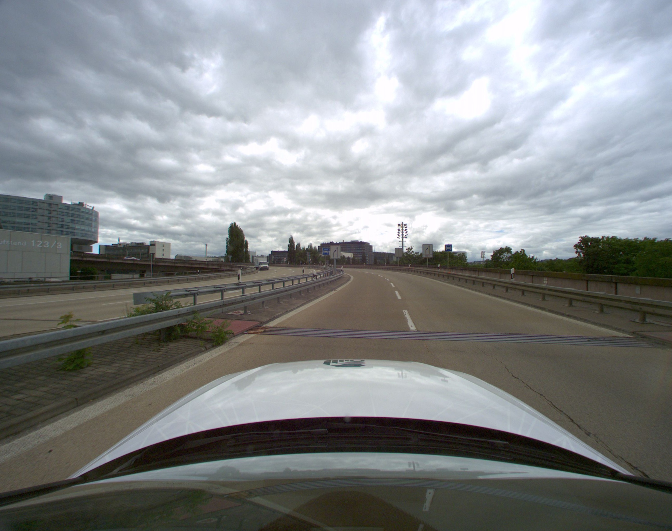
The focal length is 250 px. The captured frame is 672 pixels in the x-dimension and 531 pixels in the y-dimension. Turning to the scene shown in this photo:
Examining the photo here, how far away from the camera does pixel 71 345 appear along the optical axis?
329 cm

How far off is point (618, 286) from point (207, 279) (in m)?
37.7

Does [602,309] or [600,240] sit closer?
[602,309]

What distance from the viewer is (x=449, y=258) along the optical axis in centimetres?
6272

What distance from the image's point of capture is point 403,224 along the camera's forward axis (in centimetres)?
7535

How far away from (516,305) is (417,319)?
4.68m

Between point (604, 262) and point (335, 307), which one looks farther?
point (604, 262)

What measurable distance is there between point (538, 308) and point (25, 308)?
754 inches

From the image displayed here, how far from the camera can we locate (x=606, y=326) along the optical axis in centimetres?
632

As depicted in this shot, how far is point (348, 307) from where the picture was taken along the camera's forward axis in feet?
31.1

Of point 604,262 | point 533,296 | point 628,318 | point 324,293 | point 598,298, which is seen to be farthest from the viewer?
point 604,262

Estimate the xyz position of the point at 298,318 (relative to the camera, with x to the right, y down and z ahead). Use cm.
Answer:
(-130, 164, 775)

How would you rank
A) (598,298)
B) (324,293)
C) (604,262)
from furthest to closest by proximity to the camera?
1. (604,262)
2. (324,293)
3. (598,298)

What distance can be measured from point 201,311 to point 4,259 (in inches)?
3001

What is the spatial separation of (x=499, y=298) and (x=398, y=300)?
4.51m

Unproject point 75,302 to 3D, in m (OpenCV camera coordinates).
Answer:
(-12.15, 1.73, 11.51)

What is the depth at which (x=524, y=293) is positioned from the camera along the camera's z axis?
11.3 metres

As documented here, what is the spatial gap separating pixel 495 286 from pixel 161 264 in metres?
92.0

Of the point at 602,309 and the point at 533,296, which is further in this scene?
the point at 533,296

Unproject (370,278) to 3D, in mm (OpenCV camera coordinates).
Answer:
(3396, 1600, 28698)

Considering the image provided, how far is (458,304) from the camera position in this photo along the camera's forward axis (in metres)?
9.83

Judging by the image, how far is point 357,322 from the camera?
7050 millimetres

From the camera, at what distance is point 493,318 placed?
7.30m
